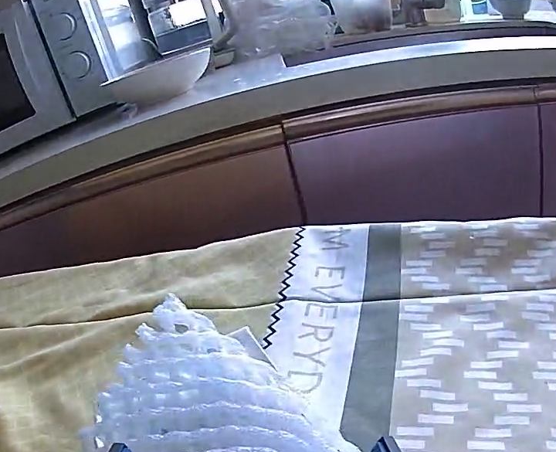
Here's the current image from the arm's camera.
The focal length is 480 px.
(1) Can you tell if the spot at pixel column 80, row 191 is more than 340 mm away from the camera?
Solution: yes
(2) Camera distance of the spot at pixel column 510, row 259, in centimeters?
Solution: 26.7 cm
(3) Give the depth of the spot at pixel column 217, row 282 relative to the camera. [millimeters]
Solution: 324 mm
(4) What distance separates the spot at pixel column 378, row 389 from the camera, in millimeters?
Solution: 212 mm
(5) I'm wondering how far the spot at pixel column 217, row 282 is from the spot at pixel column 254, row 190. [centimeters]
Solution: 29.7 cm
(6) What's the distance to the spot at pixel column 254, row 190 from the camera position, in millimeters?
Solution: 608 mm
